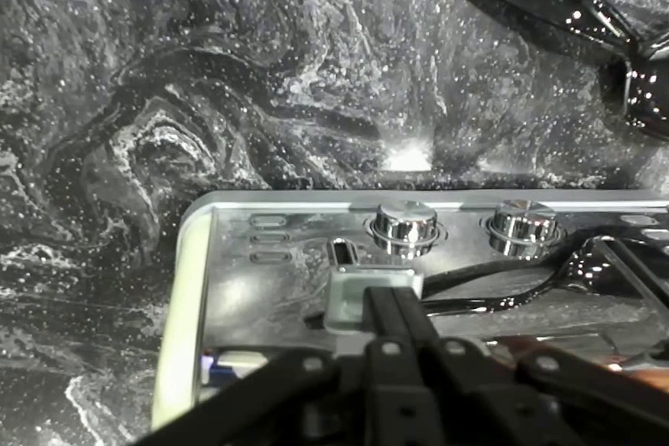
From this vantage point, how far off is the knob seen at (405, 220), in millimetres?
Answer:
Estimated at 256 millimetres.
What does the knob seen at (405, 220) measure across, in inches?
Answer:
Something like 1.2 inches.
